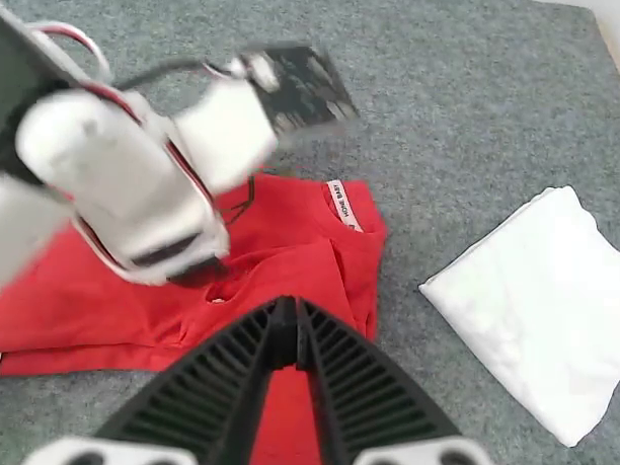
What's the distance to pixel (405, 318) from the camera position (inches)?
It's 13.2 in away.
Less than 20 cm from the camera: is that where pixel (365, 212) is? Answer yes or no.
no
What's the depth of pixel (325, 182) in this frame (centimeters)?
Approximately 36.5 cm.
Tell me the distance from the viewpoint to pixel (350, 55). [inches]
It's 17.0 in away.
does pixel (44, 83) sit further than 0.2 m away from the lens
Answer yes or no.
no
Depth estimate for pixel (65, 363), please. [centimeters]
Close to 28.5 cm.
